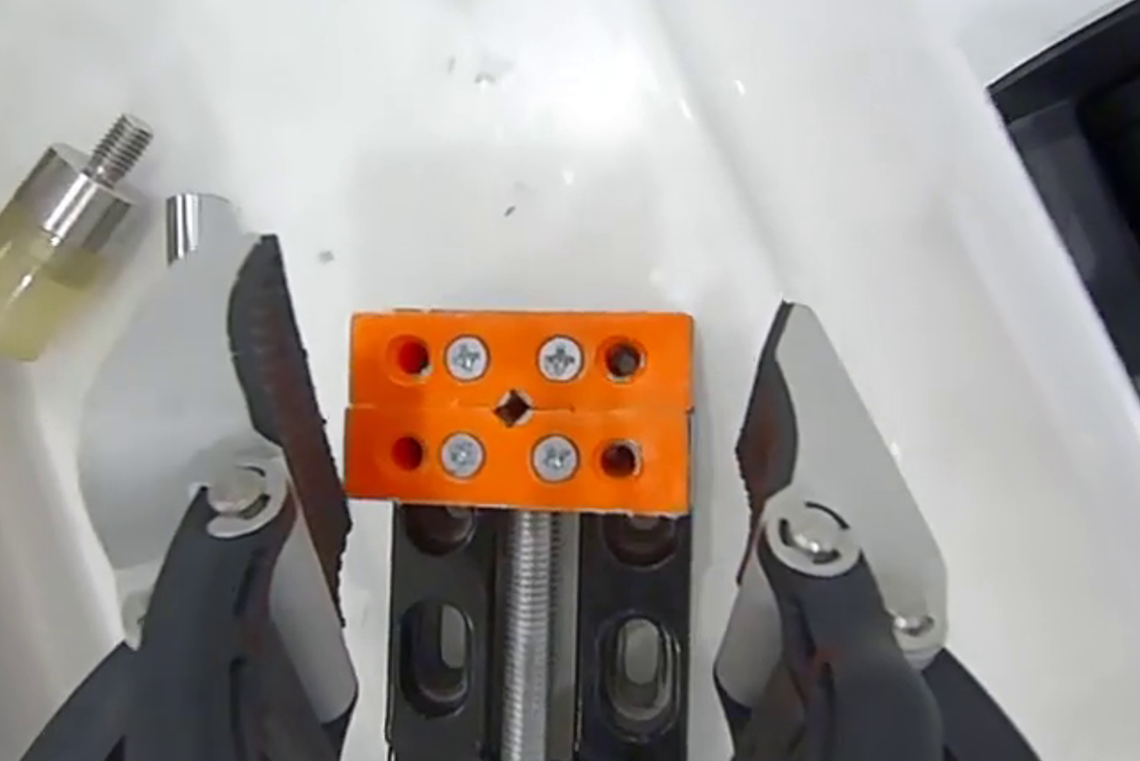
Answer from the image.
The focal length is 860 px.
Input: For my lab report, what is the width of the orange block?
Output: 30 mm.
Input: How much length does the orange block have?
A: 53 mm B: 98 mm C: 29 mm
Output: A
